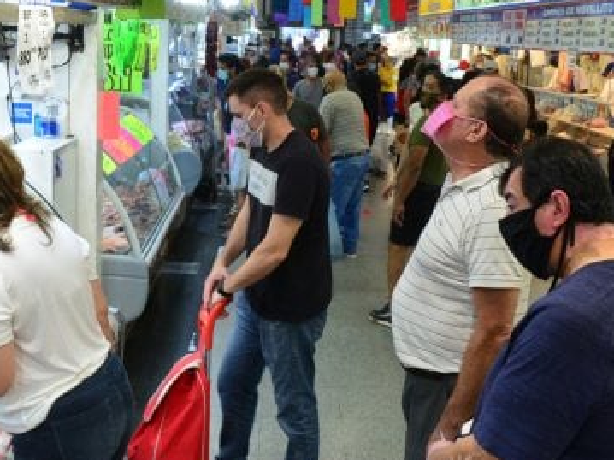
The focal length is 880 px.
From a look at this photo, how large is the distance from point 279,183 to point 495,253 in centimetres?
119

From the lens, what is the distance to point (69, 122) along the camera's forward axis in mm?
4879

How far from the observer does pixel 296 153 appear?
343 cm

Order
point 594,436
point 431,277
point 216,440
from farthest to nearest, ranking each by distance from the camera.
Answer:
point 216,440 → point 431,277 → point 594,436

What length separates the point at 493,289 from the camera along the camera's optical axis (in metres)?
2.43

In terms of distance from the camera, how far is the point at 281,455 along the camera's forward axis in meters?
4.43

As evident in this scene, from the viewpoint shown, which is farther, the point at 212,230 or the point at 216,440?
the point at 212,230

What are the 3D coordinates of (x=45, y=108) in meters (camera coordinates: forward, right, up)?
(4.92, -1.43, 0.67)

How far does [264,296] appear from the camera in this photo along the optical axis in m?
3.53

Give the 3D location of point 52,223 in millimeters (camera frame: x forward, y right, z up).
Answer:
(2614, -732, 23)

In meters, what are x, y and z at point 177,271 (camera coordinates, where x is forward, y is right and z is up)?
(7.96, -1.14, -0.36)

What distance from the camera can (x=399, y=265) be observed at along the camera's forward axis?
5935mm

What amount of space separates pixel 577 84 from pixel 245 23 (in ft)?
43.2

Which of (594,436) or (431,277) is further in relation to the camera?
(431,277)

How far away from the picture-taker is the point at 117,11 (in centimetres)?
601

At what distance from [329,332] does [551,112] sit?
652cm

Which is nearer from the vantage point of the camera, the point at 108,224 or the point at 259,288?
the point at 259,288

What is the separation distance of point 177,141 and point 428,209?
433cm

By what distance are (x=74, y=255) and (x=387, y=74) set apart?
43.7 feet

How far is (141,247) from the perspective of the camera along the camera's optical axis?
5920 mm

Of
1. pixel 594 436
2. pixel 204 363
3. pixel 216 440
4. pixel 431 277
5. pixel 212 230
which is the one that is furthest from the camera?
pixel 212 230

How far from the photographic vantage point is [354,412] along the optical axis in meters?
4.92

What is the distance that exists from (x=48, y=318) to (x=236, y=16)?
53.9 ft
